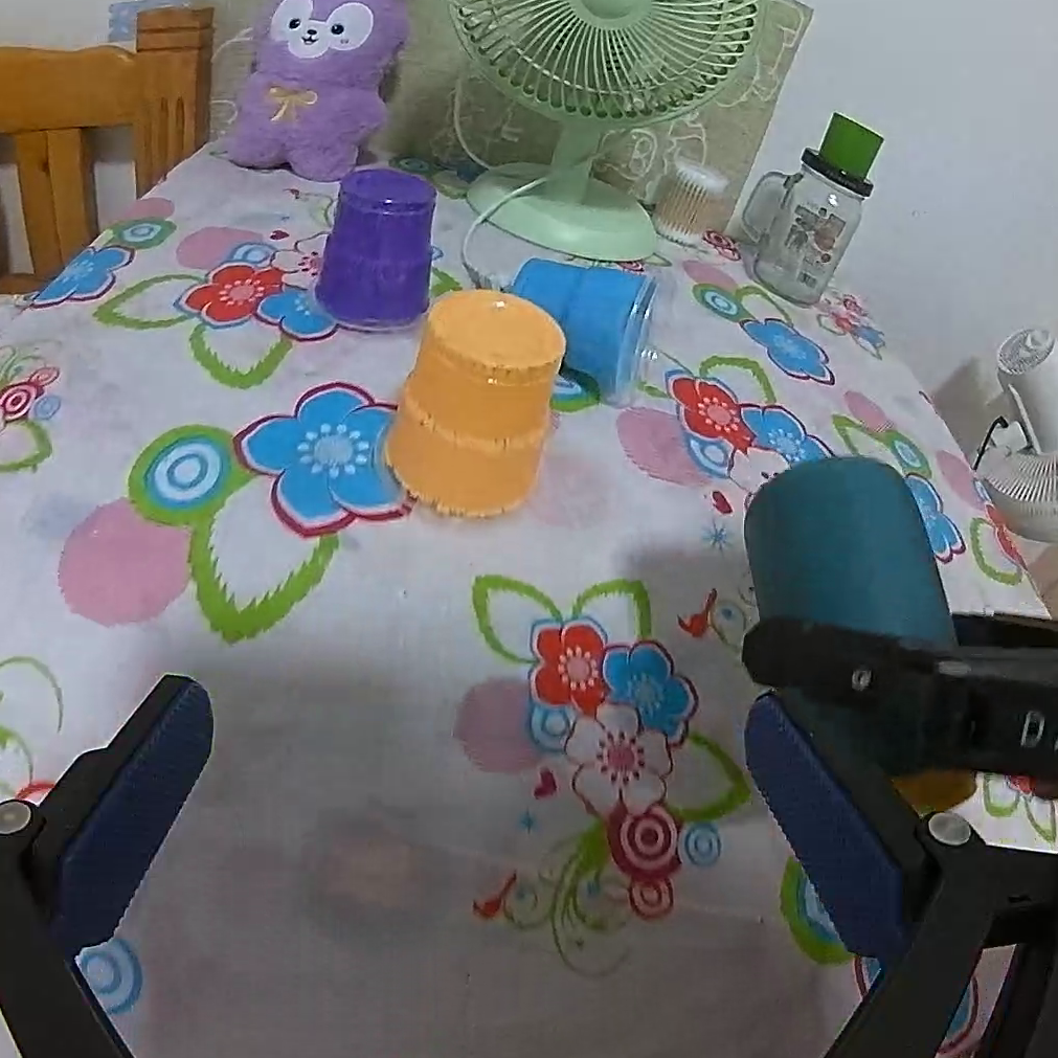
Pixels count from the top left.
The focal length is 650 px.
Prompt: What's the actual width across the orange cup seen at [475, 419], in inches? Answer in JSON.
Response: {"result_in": 2.4}

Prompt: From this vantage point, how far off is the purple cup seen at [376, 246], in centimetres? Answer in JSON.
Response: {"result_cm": 32.0}

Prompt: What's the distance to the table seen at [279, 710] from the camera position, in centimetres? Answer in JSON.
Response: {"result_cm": 20.2}

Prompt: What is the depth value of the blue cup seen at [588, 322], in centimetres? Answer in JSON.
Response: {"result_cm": 32.5}

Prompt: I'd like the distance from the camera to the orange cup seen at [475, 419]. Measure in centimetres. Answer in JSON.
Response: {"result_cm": 23.7}

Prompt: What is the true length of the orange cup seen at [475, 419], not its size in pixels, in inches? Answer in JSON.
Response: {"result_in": 3.6}

